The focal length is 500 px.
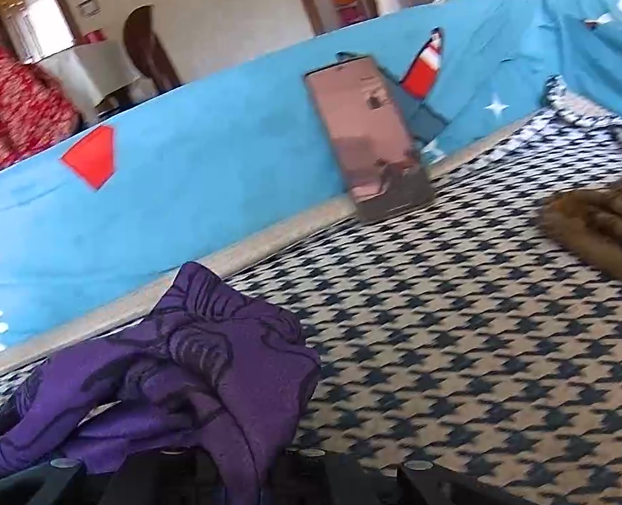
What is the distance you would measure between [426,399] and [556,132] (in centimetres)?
39.8

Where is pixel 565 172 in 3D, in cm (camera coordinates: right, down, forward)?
(24.1, -8.0, 42.3)

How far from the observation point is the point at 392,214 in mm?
446

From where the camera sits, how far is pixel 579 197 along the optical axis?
1.136 ft

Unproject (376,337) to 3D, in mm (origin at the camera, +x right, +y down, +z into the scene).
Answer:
(42, 54, 315)

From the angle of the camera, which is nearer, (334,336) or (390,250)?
(334,336)

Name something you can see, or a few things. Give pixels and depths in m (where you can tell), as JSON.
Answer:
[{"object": "blue printed cushion", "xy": [167, 202], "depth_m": 0.453}, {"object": "houndstooth seat", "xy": [466, 355], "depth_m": 0.278}, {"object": "phone", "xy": [366, 135], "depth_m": 0.457}, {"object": "purple garment", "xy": [180, 375]}]

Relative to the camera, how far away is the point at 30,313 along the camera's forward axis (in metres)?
0.433

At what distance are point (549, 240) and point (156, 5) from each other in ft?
12.538

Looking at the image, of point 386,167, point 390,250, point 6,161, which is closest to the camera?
point 390,250

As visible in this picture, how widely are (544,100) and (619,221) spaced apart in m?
0.267

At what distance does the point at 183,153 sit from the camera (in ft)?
1.483

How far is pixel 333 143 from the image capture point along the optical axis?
0.460 metres

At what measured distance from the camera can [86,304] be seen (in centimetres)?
44.5

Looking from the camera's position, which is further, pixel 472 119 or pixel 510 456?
pixel 472 119

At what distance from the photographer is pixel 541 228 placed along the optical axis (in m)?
0.353

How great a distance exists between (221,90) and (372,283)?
0.241 meters

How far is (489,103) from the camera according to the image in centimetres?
50.9
